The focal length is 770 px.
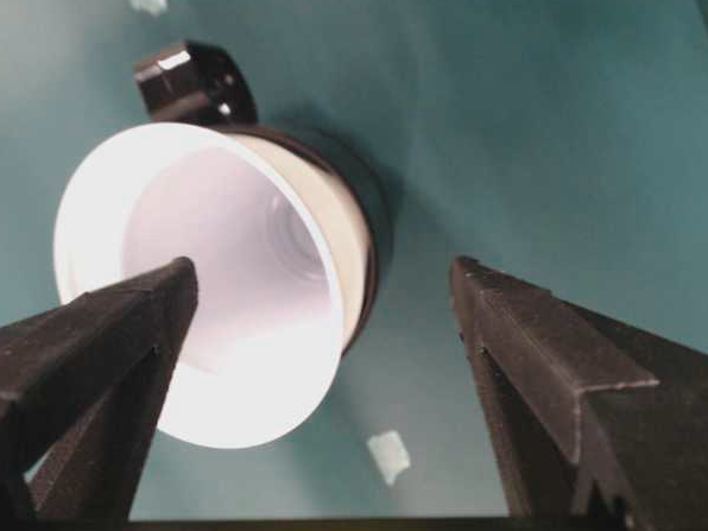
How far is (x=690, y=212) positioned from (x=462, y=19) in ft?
0.318

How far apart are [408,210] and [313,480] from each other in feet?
0.360

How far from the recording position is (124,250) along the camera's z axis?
22.1 centimetres

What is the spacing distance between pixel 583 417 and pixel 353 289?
0.122 meters

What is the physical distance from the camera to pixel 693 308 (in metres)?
0.260

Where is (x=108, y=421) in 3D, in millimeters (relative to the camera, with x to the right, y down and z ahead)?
(-39, 25, 121)

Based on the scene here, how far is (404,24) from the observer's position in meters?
0.251

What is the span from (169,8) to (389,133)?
0.085 metres

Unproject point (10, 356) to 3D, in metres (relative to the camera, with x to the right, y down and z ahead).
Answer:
(-0.042, 0.011, 0.093)

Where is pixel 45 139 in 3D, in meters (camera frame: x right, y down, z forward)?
(-0.111, -0.045, 0.277)

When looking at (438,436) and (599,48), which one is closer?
(599,48)

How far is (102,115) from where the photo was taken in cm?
27.2

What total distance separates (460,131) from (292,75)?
0.059 metres

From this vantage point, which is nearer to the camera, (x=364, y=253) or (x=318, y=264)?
(x=364, y=253)

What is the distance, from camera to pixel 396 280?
0.272 m

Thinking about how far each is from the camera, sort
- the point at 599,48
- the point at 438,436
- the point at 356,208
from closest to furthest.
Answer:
1. the point at 356,208
2. the point at 599,48
3. the point at 438,436

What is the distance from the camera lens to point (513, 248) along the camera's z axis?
10.38 inches

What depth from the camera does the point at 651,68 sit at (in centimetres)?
24.4

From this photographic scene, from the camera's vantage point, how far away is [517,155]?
256mm

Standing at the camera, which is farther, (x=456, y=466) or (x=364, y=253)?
(x=456, y=466)

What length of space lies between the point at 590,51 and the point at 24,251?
212 mm

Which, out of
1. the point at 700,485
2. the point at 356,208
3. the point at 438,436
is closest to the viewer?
the point at 700,485

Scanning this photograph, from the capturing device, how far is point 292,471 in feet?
0.961
